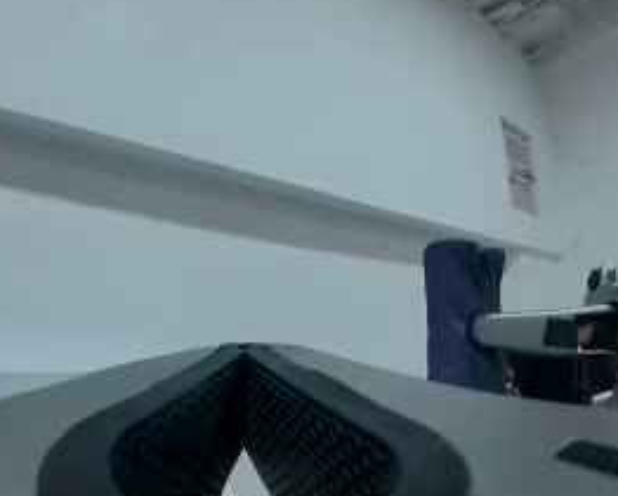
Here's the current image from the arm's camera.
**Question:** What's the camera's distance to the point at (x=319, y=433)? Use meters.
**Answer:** approx. 0.082 metres

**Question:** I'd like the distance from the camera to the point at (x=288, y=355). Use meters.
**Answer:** approx. 0.109 metres

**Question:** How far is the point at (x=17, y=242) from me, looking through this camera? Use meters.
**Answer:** approx. 0.726 metres

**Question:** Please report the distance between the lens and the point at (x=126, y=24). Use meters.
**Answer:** approx. 0.753 metres

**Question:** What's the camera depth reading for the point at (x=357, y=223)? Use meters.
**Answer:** approx. 1.403 metres

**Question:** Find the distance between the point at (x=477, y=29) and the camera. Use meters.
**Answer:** approx. 1.994 metres

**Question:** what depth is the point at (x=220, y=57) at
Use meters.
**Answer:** approx. 0.920 metres

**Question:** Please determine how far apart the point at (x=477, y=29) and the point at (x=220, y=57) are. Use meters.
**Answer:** approx. 1.943 metres

